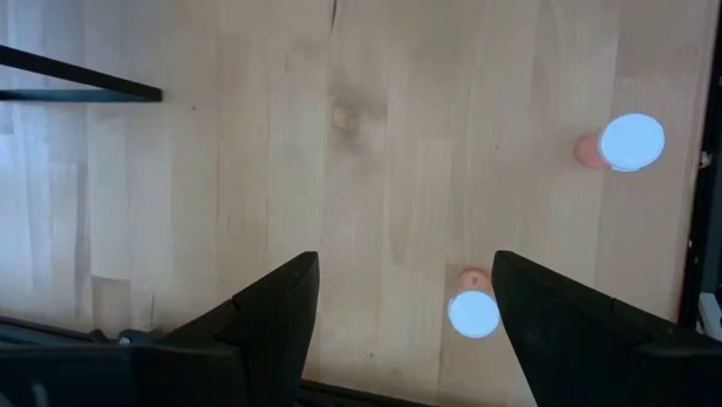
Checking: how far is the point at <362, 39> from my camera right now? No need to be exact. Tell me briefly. The scene depth at the point at <362, 39> is 0.27m.
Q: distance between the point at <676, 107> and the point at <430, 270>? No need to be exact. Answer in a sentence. The vector from the point at <676, 107> to the point at <430, 270> has a length of 0.18m.
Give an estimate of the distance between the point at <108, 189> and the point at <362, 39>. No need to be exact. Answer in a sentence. The real-world distance between the point at <108, 189> and the point at <362, 39> is approximately 0.25m.
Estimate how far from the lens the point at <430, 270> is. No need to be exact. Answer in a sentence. By my estimate, the point at <430, 270> is 0.26m from the camera.
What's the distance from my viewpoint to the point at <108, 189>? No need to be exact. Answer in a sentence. The distance from the camera to the point at <108, 189> is 0.33m.
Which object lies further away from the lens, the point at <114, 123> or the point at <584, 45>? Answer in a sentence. Measured from the camera, the farther of the point at <114, 123> and the point at <584, 45> is the point at <114, 123>.
